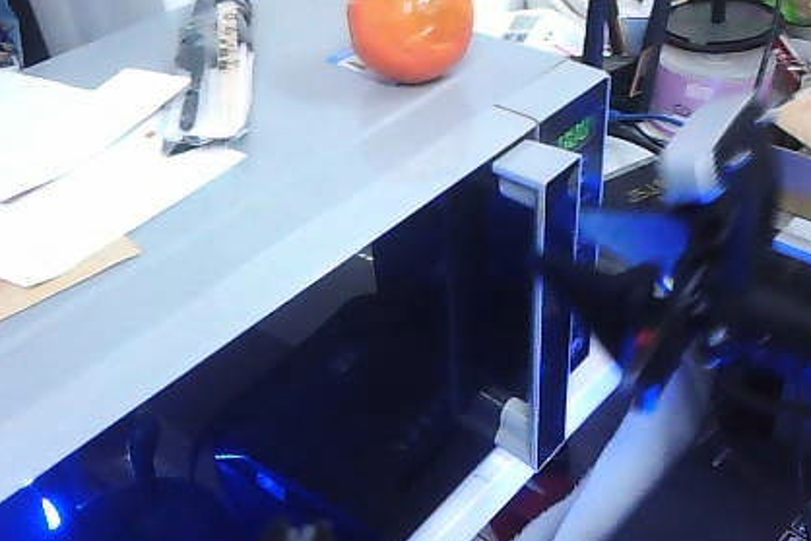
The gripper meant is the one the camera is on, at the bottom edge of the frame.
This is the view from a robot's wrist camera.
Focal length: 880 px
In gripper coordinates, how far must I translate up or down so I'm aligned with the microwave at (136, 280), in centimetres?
15.1 cm down.
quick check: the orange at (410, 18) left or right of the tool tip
Right.
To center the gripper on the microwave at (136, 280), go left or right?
Left.
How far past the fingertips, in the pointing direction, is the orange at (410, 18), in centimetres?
41.4 cm.
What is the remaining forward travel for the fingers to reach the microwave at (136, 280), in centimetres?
26.1 cm.
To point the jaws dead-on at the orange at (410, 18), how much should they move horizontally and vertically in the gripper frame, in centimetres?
1.9 cm right / 7.9 cm down.
